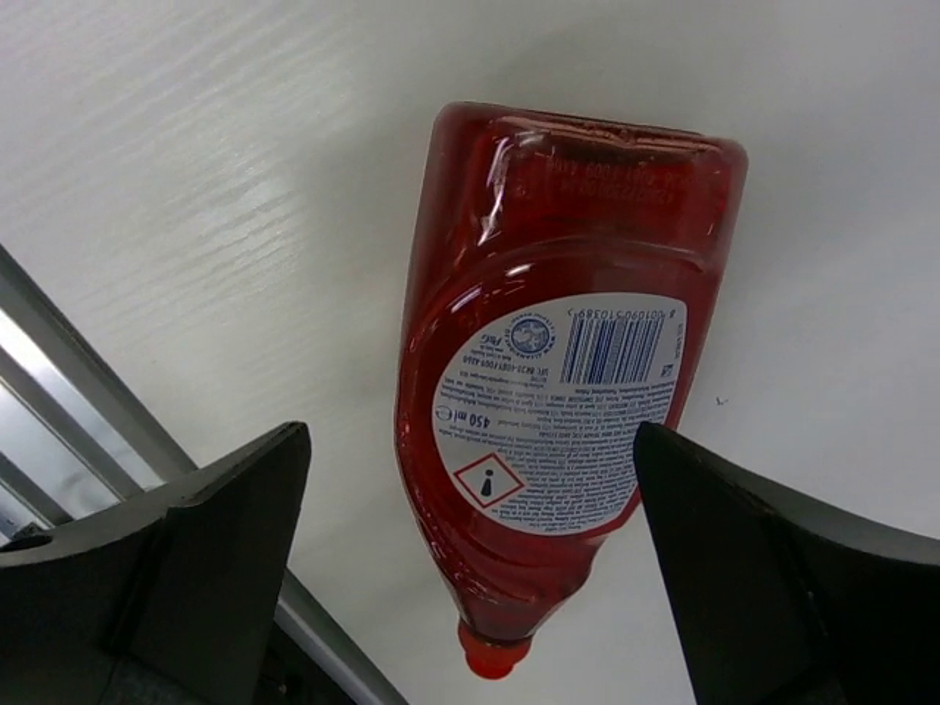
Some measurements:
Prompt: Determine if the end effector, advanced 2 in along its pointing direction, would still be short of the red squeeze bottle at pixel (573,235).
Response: no

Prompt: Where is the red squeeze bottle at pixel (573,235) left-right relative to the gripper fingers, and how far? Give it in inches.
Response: For the red squeeze bottle at pixel (573,235): 1.0 in to the right.

